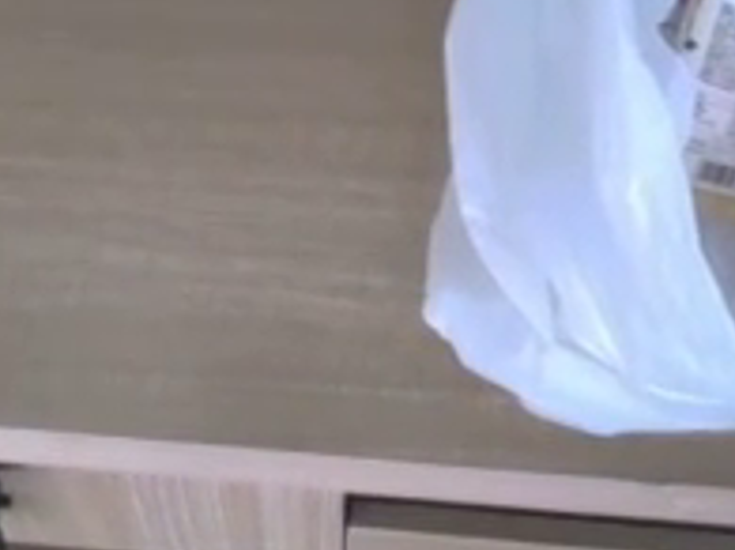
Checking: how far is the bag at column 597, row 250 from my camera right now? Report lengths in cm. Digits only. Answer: 36.3
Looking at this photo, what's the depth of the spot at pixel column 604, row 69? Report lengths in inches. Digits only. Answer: 14.1
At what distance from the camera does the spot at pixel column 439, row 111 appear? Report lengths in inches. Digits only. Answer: 21.3
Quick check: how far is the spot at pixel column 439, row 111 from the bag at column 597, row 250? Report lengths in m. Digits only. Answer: 0.191
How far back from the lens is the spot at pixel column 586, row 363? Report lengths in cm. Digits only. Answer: 38.9
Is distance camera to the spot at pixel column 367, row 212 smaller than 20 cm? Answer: Nope.
